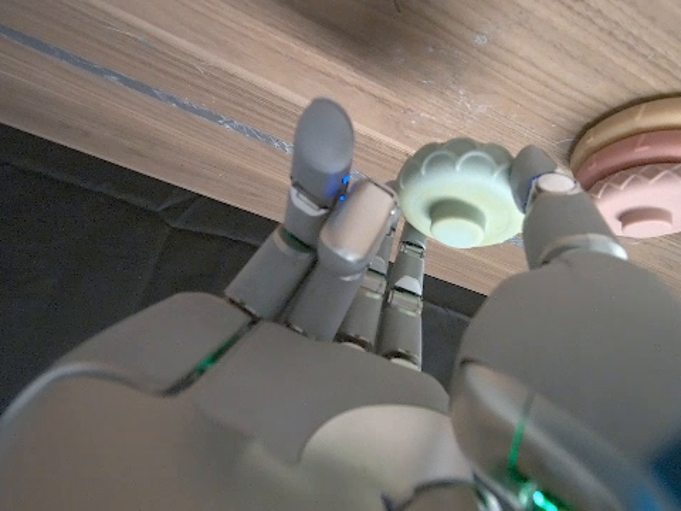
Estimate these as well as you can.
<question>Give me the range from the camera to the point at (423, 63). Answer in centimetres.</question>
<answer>About 20.6 centimetres from the camera.</answer>
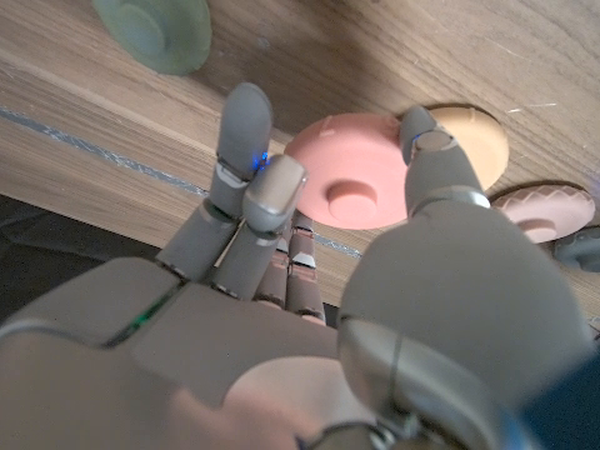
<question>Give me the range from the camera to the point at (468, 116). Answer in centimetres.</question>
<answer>About 17.6 centimetres from the camera.</answer>
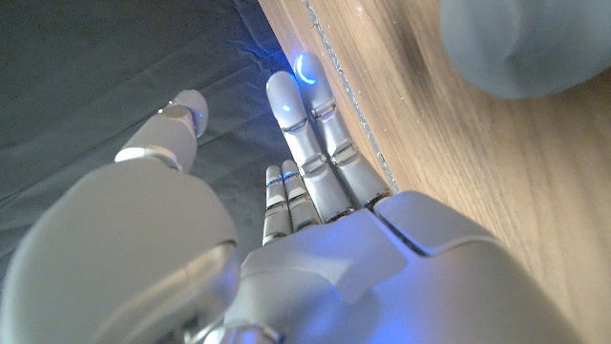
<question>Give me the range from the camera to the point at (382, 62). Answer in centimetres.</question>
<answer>About 17.7 centimetres from the camera.</answer>
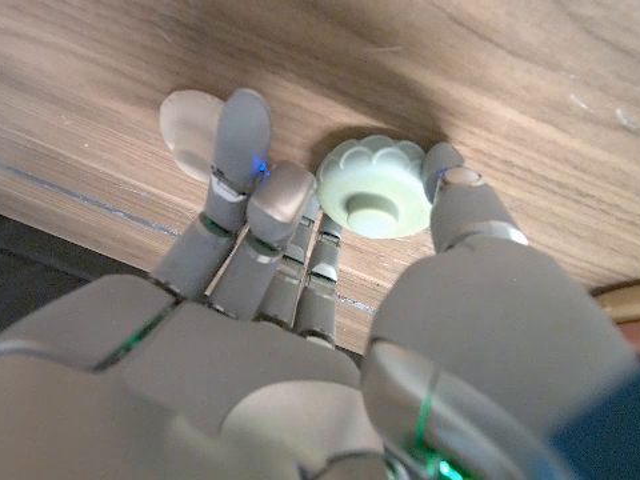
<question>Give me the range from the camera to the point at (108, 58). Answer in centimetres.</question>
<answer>About 14.4 centimetres from the camera.</answer>
